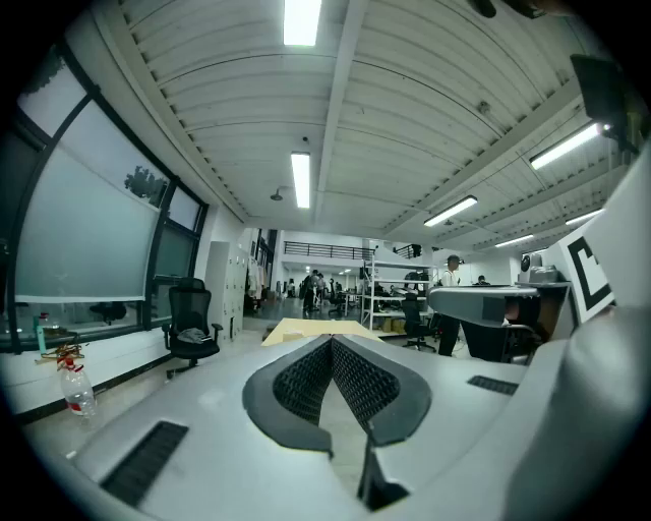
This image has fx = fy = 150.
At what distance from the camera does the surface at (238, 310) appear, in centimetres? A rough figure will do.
Around 280cm.
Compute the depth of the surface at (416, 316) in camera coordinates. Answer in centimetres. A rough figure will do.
I'd say 275cm.
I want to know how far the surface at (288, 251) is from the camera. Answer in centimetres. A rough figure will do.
Approximately 524cm.
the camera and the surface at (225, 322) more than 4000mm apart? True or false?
false
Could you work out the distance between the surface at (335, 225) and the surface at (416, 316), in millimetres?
2885mm
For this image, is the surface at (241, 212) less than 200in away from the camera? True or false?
true
